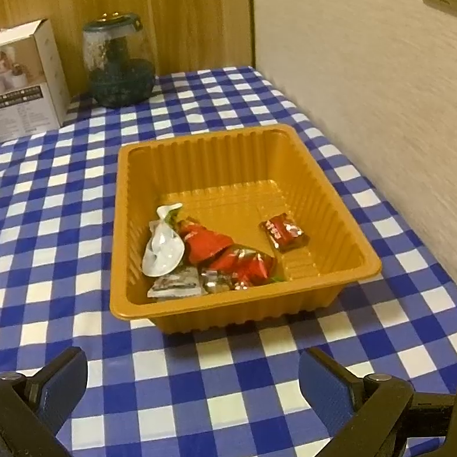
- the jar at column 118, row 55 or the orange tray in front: orange tray
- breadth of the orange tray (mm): 214
